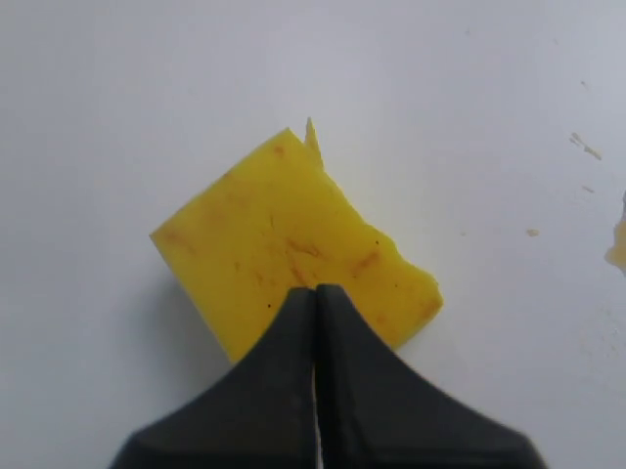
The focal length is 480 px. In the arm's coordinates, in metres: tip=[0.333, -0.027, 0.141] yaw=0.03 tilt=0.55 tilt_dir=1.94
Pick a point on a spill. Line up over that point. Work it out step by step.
Spill: pixel (616, 254)
Going straight down, the gripper lands at: (371, 310)
Gap right in the image ≈ 0.132 m
Gap up in the image ≈ 0.032 m
Image right, in the arm's axes = (cos(yaw), sin(yaw)) = (cos(0.03), sin(0.03)) = (1.000, 0.030)
Image up, in the arm's axes = (-sin(yaw), cos(yaw)) = (-0.030, 1.000)
Move = gap right · image right + gap up · image up = 0.132 · (1.000, 0.030) + 0.032 · (-0.030, 1.000) = (0.131, 0.036) m
Target = tip + move = (0.333, -0.027) + (0.131, 0.036) = (0.464, 0.009) m
Distance to move = √(0.131² + 0.036²) = 0.136 m
Lined up already (within 0.02 m)? 0.136 ≥ 0.02, so no
